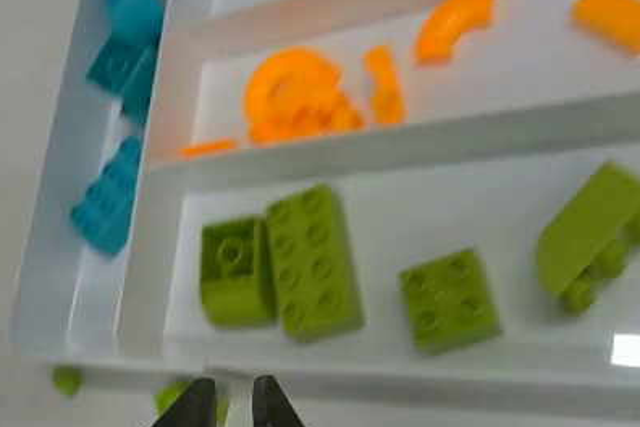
Vertical direction in the photo, the white tray @ x=517, y=122 to the lime green lego brick @ x=309, y=248: down.
The side of the image the white tray @ x=517, y=122 must move toward to reach the lime green lego brick @ x=309, y=248 is the left.
